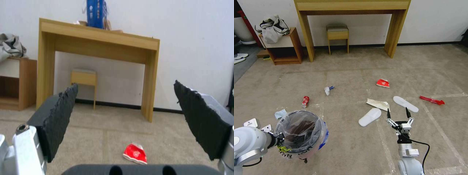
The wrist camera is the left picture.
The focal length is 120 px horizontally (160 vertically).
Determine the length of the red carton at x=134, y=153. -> 14.9 cm
